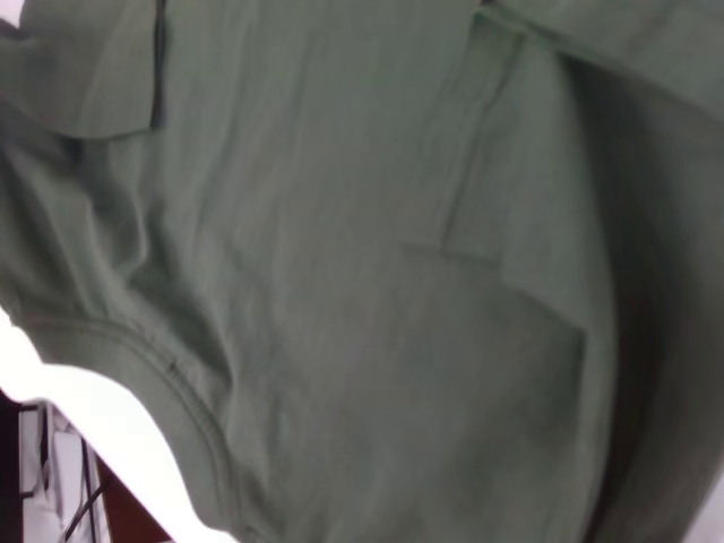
Please determine whether the cloth located at (373, 284) is closer to the camera than the point at (161, 162). Reply YES or NO.
YES
Compared with the point at (167, 241), is the point at (304, 479) closer to the camera? Reply YES or NO.
YES
Quick one: depth of the point at (180, 393) in cm?
33.0 cm
